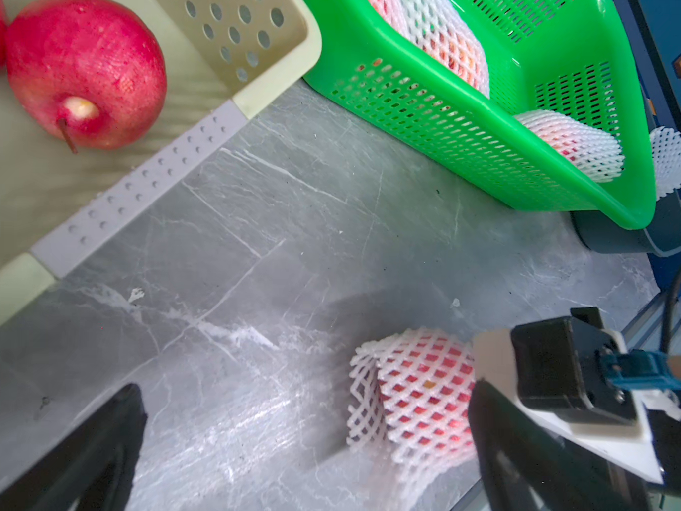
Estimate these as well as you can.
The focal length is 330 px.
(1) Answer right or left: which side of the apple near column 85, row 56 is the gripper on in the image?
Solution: Right
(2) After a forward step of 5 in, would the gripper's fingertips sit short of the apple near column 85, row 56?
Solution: No
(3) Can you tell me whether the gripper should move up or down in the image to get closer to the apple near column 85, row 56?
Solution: Up
